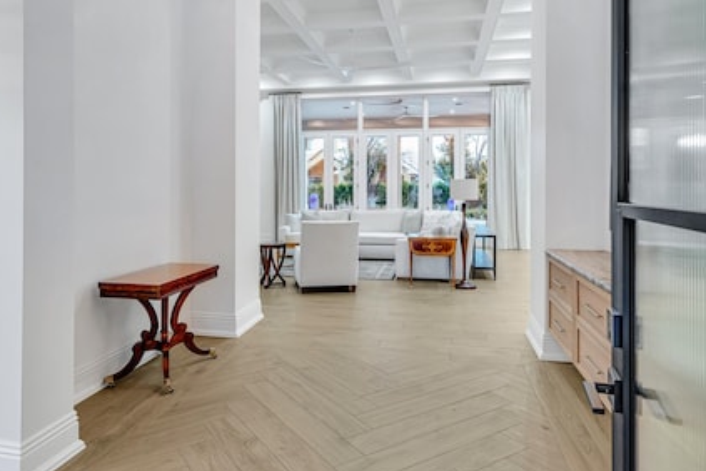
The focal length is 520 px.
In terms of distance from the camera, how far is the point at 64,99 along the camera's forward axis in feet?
7.82

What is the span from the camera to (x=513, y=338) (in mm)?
4488

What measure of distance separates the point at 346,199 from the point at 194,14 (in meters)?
6.80

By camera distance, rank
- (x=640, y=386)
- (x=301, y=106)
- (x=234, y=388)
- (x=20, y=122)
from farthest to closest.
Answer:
(x=301, y=106) > (x=234, y=388) > (x=20, y=122) > (x=640, y=386)

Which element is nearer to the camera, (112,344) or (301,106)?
(112,344)

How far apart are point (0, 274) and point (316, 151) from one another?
29.6 feet

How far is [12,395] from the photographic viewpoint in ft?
7.32

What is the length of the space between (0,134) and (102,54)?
1.35 metres

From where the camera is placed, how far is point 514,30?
743 centimetres

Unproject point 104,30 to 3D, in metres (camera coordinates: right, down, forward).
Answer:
(-1.64, -1.35, 3.28)

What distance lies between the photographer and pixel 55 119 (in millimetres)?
2334

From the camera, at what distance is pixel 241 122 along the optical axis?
4.49 m

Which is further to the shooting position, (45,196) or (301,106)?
(301,106)

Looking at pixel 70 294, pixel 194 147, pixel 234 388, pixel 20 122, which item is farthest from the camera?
pixel 194 147

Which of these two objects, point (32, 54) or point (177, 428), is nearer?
point (32, 54)

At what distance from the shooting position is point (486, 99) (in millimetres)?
10340

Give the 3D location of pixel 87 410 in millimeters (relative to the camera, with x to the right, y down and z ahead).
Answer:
(-1550, 1009, 3060)

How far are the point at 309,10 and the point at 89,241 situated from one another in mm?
4551

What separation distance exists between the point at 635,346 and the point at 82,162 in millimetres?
3078

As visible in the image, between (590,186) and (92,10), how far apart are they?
3.69 meters

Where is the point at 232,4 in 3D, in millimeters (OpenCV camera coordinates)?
(-1028, -1975, 4261)

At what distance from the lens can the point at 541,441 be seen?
2.74 meters

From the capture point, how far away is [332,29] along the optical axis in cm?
674
